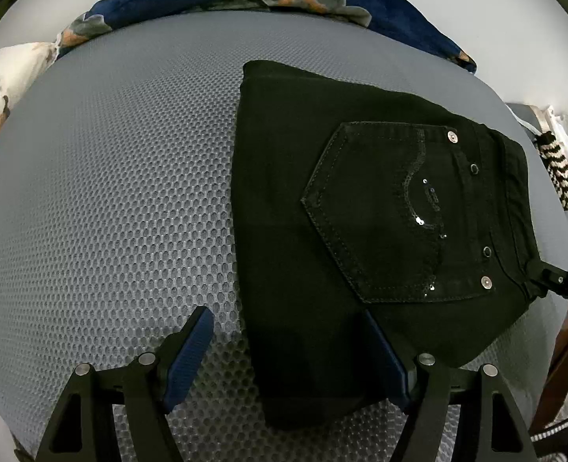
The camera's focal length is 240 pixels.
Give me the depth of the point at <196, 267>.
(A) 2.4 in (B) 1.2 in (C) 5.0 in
(C)
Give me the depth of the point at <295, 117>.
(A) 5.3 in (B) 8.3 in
(A)
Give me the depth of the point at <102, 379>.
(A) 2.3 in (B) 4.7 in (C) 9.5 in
(A)
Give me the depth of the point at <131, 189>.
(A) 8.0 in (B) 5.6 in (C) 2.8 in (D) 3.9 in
(B)
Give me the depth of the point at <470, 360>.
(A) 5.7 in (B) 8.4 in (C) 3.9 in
(C)
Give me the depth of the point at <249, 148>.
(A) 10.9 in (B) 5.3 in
(B)
